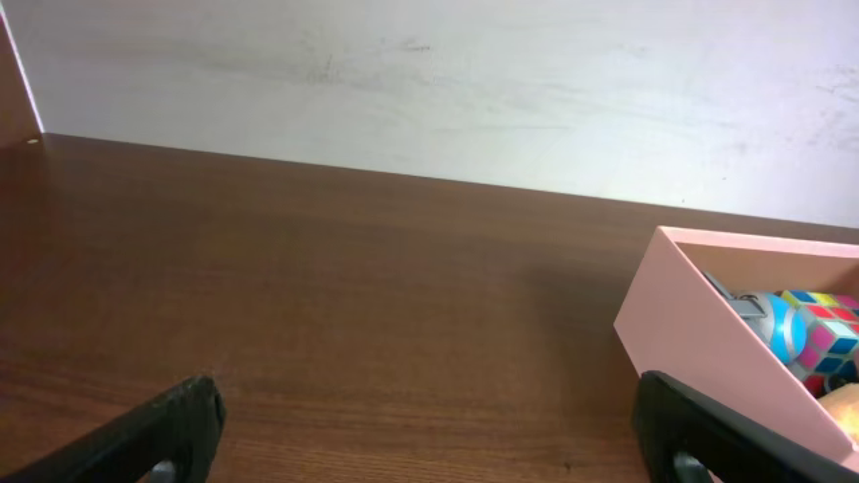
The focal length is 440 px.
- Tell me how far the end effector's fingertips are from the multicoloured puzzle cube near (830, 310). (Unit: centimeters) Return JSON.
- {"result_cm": 39.1}
